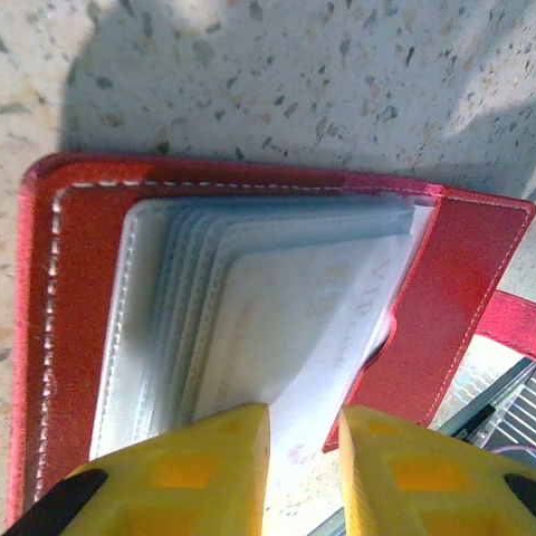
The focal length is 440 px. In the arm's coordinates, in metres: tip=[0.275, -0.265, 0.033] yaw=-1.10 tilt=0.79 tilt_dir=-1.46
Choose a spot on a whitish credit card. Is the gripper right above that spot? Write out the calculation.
Whitish credit card: at (321, 324)
Where the gripper would land: (278, 401)
Gap right in the picture ~ 0.013 m
Gap up in the picture ~ 0.016 m
Picture right, in the arm's axes = (cos(yaw), sin(yaw)) = (cos(-1.10), sin(-1.10)) = (0.454, -0.891)
Picture up, in the arm's axes = (-sin(yaw), cos(yaw)) = (0.891, 0.454)
Move = gap right * picture right + gap up * picture up = 0.013 * (0.454, -0.891) + 0.016 * (0.891, 0.454) = (0.020, -0.004) m
Goal = tip + move = (0.275, -0.265) + (0.020, -0.004) = (0.295, -0.269) m
Distance to move = sqrt(0.020**2 + (-0.004)**2) = 0.02040 m
Lined up (within 0.02 m)? 0.02040 >= 0.02, so no
